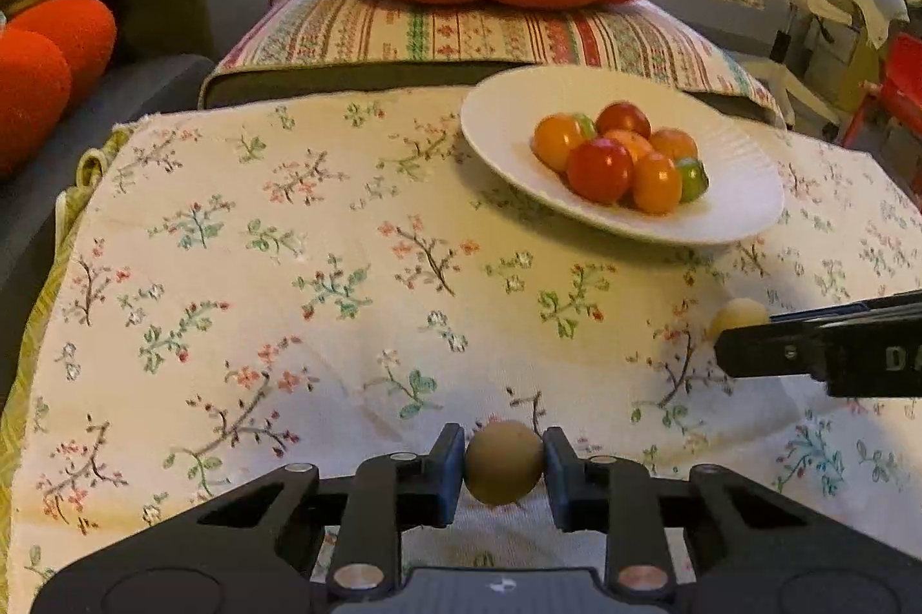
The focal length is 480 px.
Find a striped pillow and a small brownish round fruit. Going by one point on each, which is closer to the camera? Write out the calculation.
Striped pillow: pixel (400, 33), depth ≈ 34.4 cm
Small brownish round fruit: pixel (504, 460), depth ≈ 13.5 cm
Comparison: 13.5 < 34.4
Closer to the camera: small brownish round fruit
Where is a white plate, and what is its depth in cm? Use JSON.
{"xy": [504, 124], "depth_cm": 28.8}
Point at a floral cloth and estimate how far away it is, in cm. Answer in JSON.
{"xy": [258, 285], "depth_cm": 22.2}
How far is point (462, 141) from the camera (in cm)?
31.7
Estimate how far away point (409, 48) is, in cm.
34.1
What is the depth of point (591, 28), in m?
0.377
